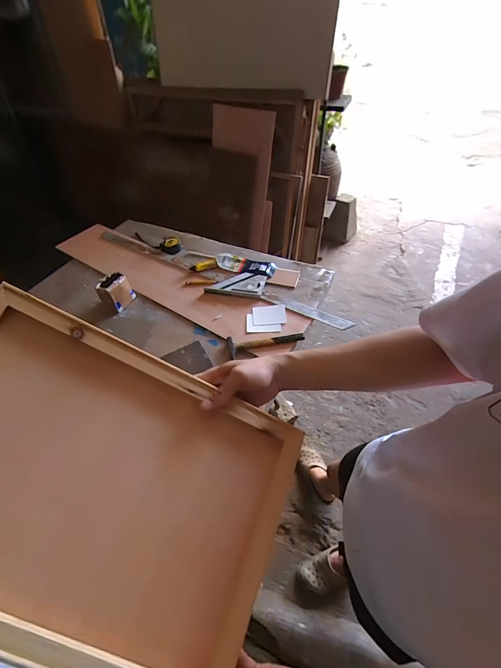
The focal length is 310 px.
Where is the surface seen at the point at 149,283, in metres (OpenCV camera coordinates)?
(-0.344, -0.171, 1.041)

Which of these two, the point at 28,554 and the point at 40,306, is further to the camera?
the point at 40,306

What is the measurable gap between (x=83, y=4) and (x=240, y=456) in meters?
2.261

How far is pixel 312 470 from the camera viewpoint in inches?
49.05

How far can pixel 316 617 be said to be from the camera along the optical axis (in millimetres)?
1024

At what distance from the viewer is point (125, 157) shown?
1621 millimetres

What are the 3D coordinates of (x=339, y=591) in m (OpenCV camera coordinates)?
(0.302, 0.873, 1.041)

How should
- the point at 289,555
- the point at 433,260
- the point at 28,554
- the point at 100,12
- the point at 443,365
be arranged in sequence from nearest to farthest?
the point at 28,554 < the point at 443,365 < the point at 289,555 < the point at 100,12 < the point at 433,260

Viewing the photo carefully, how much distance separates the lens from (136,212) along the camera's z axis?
6.445 ft

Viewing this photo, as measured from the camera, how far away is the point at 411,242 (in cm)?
236.8

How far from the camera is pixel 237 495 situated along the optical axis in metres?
0.371

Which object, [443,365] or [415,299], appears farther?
[415,299]

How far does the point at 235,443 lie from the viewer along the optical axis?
15.29 inches

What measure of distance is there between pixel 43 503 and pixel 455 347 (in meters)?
0.477

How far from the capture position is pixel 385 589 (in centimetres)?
39.7

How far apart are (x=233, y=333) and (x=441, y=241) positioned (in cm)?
226.2

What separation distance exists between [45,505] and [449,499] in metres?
0.403

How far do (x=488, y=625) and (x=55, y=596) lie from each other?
1.236 feet

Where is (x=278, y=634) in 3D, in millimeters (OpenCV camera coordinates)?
(92, 982, 1001)

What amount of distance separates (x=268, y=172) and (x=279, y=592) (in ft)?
5.994

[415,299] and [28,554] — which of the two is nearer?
[28,554]

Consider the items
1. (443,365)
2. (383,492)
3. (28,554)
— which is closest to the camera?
(28,554)

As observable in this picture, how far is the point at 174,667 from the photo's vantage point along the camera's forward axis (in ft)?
0.957
